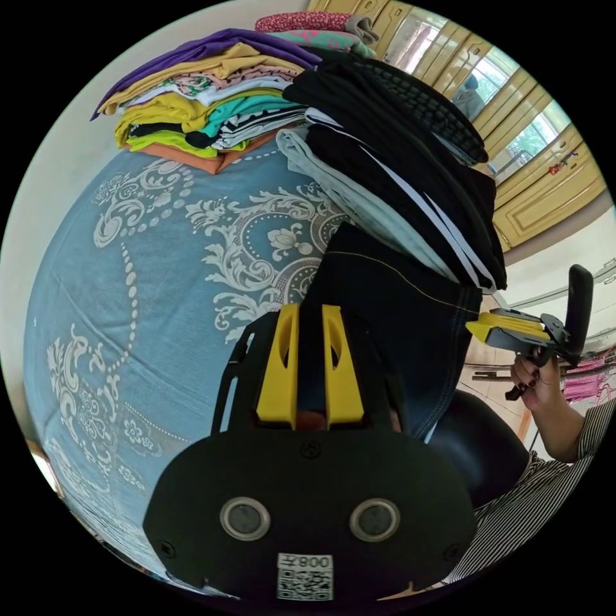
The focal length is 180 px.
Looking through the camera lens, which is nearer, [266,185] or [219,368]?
[219,368]

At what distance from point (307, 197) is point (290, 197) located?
0.031 meters

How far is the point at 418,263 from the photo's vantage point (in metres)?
0.266

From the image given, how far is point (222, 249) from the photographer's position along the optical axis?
24.6 cm

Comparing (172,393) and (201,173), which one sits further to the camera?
(201,173)

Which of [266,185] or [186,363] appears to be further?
[266,185]

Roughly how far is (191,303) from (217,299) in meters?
0.040

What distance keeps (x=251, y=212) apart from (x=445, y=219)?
0.987 feet

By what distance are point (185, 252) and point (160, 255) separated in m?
0.050

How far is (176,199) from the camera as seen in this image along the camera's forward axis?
244 mm

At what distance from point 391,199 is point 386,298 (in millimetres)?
149

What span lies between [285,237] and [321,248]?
60mm

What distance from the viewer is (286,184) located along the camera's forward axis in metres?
0.288

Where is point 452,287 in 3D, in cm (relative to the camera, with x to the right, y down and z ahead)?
(24.6, -4.6, 25.4)

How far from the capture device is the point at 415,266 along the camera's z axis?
0.867 feet

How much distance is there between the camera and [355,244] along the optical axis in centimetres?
26.1

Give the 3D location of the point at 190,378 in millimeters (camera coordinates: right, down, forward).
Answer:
(-165, 89, 209)

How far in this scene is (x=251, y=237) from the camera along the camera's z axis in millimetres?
258

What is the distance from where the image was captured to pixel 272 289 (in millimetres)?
251

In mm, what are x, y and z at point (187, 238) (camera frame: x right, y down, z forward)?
(-199, -123, 239)

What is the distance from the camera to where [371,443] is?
48mm
